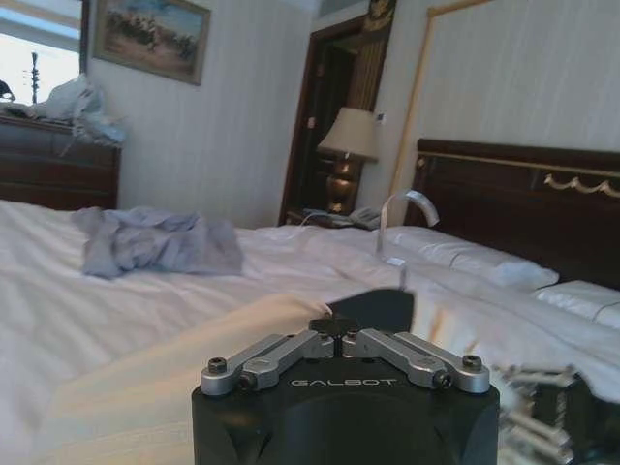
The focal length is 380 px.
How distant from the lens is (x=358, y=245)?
58.51 inches

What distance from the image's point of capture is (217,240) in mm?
1170

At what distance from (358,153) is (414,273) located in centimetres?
140.8

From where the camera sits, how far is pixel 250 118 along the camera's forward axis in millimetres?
3408

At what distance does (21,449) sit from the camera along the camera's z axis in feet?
1.269

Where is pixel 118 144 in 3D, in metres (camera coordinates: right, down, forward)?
(-1.279, -0.618, 2.528)

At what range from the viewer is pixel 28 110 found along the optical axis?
7.640ft

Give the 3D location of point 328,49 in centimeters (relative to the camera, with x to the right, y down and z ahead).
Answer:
(15.8, -169.1, 342.9)

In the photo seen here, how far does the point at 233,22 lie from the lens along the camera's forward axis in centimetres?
312.8

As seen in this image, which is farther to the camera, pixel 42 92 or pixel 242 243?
pixel 42 92

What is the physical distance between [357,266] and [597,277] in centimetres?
103.2

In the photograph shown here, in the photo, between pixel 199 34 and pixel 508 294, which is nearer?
pixel 508 294

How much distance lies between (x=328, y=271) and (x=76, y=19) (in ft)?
8.692

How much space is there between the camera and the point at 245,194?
3575mm

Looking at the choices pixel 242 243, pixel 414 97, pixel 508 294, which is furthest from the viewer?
pixel 414 97

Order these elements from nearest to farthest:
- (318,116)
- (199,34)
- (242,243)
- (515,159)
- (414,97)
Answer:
(242,243) → (515,159) → (414,97) → (199,34) → (318,116)

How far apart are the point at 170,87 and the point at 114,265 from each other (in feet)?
8.491

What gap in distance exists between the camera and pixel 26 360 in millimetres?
506

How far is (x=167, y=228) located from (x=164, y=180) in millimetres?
2292

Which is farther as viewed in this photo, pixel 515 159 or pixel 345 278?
pixel 515 159

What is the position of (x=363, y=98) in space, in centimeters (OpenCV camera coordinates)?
(38.5, -102.4, 280.4)

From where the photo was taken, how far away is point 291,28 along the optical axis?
3382 mm

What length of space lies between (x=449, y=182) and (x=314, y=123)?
1789mm
